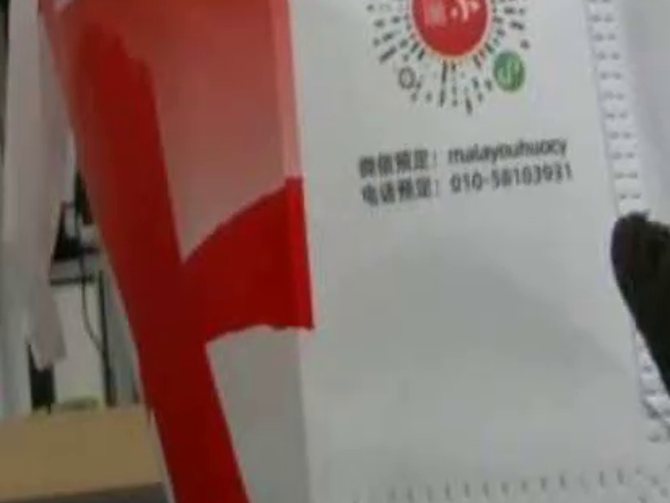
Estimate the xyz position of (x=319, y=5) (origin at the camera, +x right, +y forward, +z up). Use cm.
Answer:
(-0.5, 23.0, 5.3)

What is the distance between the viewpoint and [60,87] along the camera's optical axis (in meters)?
0.283

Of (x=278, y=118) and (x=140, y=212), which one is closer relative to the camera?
(x=278, y=118)

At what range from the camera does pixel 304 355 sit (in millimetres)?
224

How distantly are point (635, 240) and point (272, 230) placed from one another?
12.0 centimetres

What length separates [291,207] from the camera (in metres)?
0.226

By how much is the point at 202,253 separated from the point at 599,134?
11.7cm

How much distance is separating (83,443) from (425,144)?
0.572 metres

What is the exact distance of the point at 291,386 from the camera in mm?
225

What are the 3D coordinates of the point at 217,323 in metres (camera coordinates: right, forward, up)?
(-0.037, 0.239, -0.016)

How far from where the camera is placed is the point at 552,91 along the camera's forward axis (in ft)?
0.775

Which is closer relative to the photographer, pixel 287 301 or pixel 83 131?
pixel 287 301

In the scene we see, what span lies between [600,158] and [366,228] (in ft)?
0.221

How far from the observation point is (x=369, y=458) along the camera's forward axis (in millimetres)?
224

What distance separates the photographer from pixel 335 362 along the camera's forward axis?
8.83 inches

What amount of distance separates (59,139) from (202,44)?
7.7 cm

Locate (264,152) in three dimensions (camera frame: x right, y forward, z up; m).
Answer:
(-0.021, 0.230, 0.022)

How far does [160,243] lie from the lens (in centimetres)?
25.4

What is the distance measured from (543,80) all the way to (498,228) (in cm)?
3.5

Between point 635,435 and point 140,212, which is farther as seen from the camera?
point 140,212

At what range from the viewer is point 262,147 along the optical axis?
0.757 feet
